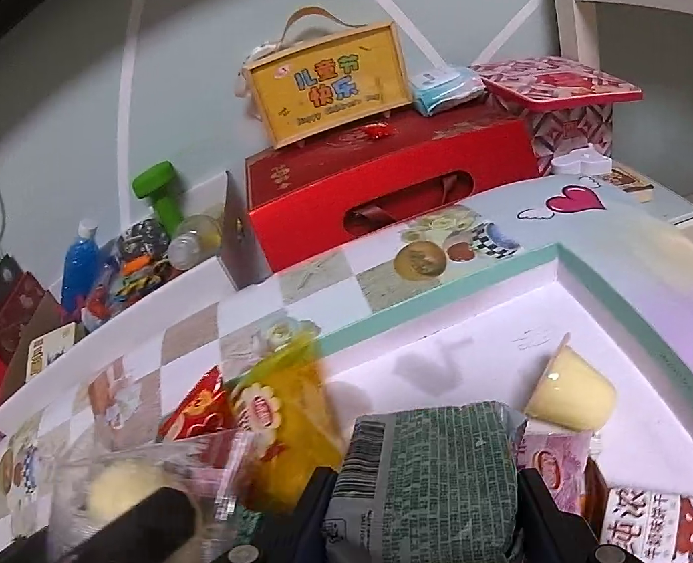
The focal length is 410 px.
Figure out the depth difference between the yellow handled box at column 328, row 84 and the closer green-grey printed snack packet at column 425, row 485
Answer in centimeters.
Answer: 42.0 centimetres
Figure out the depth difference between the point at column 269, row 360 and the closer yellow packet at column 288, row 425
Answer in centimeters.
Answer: 3.9 centimetres
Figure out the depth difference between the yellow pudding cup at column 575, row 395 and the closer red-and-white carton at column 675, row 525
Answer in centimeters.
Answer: 5.9 centimetres
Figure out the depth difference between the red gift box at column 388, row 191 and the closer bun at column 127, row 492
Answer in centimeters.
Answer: 31.9 centimetres
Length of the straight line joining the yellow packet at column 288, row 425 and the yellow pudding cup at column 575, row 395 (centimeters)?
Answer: 13.1 centimetres
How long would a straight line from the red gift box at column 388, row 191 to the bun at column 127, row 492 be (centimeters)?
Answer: 37.9 centimetres
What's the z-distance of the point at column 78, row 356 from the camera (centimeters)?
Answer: 37.2 centimetres
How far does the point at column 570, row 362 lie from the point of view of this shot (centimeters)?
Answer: 15.7 centimetres
